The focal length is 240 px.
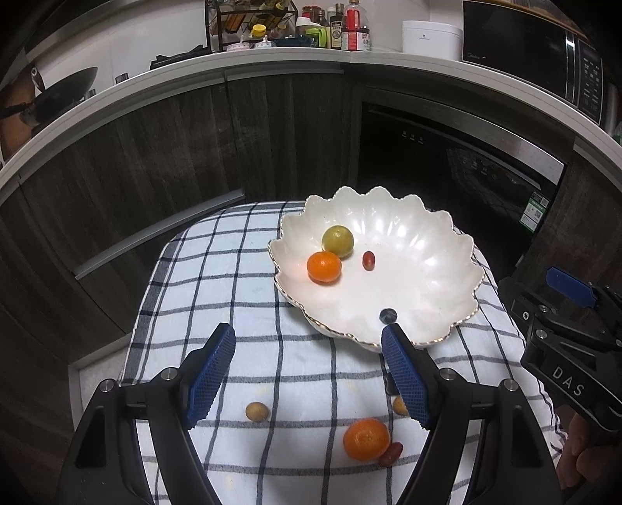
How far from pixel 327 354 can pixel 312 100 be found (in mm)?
648

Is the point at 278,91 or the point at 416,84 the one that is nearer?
the point at 416,84

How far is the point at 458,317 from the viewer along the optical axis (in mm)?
229

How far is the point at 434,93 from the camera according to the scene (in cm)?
40.3

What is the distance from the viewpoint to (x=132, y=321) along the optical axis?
2.155ft

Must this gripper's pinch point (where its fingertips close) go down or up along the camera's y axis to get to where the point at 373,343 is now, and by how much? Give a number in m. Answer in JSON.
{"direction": "down", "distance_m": 0.035}

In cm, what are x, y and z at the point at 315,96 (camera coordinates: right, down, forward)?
(1.9, -48.3, 56.0)

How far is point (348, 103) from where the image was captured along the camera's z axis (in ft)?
2.051

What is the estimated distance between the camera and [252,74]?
0.433 metres

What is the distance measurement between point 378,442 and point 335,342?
13.4cm

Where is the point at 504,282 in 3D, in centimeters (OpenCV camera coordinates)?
(13.4, 1.2, 12.3)

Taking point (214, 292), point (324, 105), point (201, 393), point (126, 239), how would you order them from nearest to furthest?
point (201, 393)
point (214, 292)
point (126, 239)
point (324, 105)

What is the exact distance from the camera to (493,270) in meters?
0.481

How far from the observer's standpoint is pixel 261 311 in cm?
30.7

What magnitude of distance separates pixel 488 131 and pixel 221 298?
604 mm

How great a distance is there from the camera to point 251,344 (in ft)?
0.896

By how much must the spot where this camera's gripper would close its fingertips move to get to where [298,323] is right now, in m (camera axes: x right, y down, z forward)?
(-0.012, 0.039, 0.165)

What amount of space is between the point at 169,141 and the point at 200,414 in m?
0.583

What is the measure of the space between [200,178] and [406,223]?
501 mm

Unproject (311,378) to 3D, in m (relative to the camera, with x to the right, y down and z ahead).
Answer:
(0.004, 0.126, 0.244)

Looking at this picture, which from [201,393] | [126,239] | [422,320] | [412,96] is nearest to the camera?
[201,393]

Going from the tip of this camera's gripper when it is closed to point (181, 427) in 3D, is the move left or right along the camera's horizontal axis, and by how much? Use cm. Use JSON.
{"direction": "left", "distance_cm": 3.6}

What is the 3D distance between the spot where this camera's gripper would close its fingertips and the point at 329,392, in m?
0.146

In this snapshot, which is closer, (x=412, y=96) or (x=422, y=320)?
(x=422, y=320)

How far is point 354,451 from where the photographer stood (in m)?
0.162

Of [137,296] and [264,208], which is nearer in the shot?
[264,208]

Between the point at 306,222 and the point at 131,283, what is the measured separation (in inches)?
23.41
